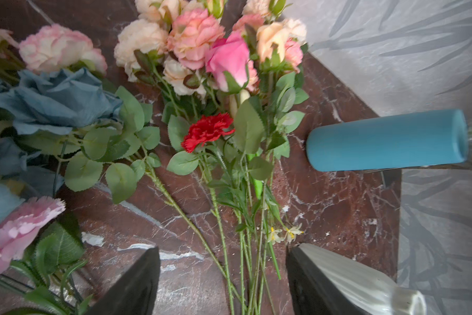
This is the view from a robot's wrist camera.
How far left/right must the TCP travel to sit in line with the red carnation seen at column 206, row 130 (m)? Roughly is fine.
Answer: 0.02 meters left
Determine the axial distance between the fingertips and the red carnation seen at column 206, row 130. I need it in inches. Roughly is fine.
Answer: about 5 inches
